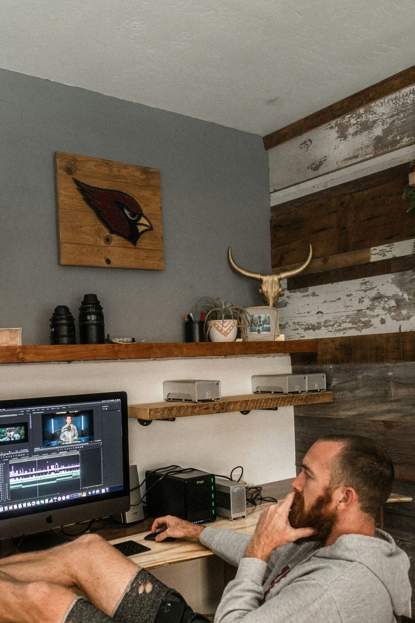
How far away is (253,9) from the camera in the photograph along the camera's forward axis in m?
2.17

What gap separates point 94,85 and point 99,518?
184cm

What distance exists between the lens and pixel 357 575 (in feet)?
4.22

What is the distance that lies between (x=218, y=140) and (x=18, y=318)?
1.46 meters

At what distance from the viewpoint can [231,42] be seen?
7.78 feet

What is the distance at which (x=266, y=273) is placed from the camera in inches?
130

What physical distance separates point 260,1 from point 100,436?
5.34 ft

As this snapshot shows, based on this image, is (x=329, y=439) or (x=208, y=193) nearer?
(x=329, y=439)

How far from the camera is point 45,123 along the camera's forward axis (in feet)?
8.25

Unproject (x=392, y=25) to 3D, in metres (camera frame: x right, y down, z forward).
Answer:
(0.69, -1.07, 2.36)

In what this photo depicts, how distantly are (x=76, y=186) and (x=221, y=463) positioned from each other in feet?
4.77

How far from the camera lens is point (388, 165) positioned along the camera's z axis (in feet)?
9.32

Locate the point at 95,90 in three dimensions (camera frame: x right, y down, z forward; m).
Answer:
(-0.50, -0.97, 2.68)

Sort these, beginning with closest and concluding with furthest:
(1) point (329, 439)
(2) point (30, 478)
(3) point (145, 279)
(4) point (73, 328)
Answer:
(1) point (329, 439)
(2) point (30, 478)
(4) point (73, 328)
(3) point (145, 279)

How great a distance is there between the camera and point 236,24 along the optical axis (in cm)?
226

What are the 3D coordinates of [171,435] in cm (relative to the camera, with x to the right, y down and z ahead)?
(-17, 57, 264)

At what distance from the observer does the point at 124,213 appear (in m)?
2.69

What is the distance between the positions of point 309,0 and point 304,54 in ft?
1.19

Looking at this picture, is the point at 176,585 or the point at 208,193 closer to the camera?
the point at 176,585

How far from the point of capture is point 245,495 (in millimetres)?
2342

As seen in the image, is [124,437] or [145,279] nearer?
[124,437]

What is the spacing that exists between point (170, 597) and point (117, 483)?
2.35 feet

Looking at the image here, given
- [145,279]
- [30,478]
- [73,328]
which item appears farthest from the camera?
[145,279]
